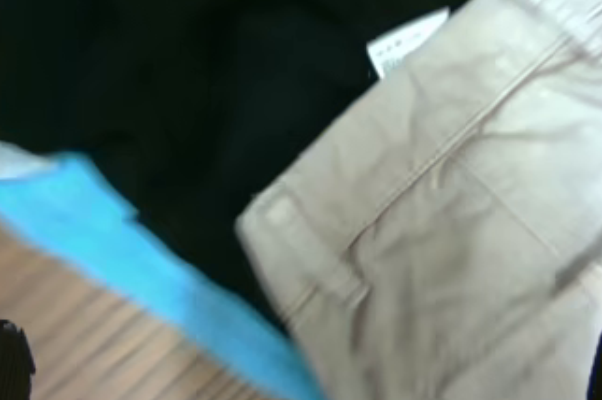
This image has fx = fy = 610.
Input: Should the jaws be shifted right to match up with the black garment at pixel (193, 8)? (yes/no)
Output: No
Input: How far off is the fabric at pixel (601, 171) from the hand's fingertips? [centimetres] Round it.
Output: About 18 centimetres
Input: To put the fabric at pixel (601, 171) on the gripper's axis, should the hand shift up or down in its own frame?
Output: Down
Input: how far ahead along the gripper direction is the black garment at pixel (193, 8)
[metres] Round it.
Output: About 0.15 metres
